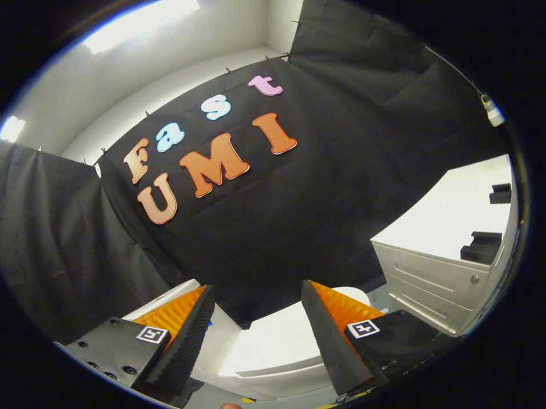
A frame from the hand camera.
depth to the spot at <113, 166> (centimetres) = 110.5
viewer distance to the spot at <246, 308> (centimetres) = 108.5
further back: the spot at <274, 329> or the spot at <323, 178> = spot at <323, 178>
